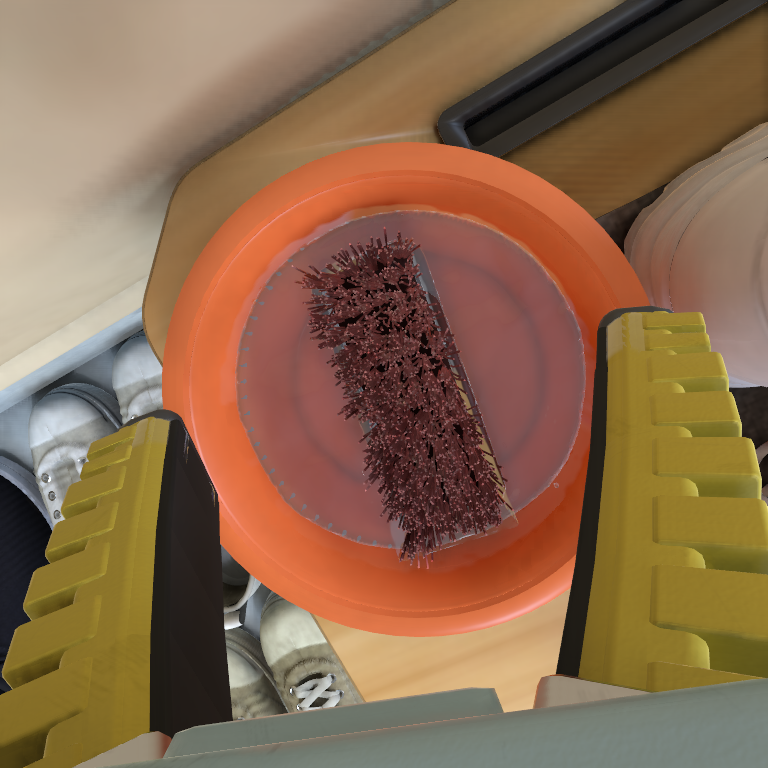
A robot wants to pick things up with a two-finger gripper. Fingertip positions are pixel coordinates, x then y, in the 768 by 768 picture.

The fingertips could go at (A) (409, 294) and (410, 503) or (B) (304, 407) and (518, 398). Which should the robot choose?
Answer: B

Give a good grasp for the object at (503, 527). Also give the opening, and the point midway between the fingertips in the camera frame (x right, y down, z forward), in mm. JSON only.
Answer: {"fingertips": [[319, 428], [499, 364]], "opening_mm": 70, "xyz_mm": [9, 5, 225]}

